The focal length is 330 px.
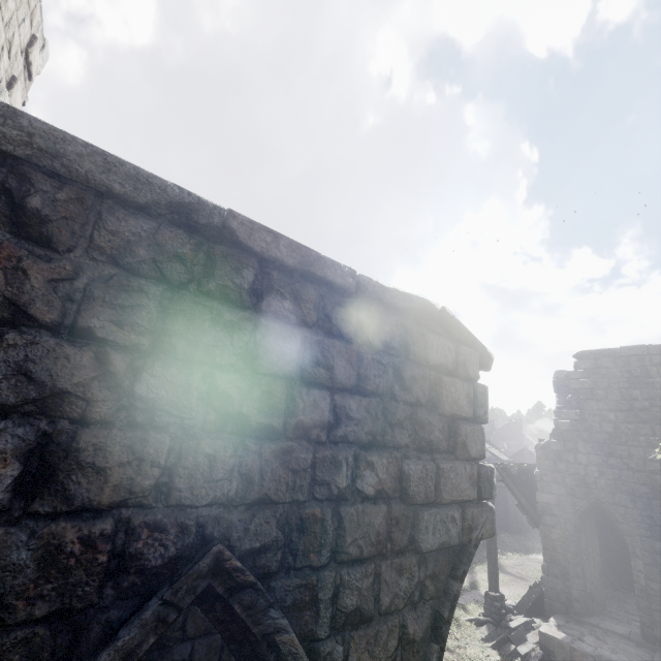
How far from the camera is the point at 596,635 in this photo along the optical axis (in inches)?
426

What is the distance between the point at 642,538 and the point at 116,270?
16767 millimetres

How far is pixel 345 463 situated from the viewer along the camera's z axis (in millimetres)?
2592

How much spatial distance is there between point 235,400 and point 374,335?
1416mm

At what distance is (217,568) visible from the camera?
186cm

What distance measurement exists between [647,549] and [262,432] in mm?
15643

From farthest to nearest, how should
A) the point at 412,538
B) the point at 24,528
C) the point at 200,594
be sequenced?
the point at 412,538 → the point at 200,594 → the point at 24,528

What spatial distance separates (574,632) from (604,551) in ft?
21.9

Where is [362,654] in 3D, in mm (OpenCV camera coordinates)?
(228, 2342, 2391)

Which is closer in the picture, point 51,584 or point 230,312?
point 51,584

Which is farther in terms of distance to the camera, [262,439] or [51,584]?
[262,439]

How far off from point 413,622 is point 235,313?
114 inches

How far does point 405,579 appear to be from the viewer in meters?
2.76

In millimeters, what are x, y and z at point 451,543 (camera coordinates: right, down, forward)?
(1148, 2018, 3127)

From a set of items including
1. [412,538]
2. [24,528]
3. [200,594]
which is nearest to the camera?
[24,528]

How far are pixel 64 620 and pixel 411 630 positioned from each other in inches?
98.7

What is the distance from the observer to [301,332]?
255 cm

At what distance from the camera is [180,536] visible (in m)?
1.82

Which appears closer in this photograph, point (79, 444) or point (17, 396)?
point (17, 396)

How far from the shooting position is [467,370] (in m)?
3.80

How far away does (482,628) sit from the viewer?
12.0m

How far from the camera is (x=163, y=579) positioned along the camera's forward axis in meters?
1.74

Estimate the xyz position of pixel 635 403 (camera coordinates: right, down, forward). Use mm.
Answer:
(11305, 2697, 12242)
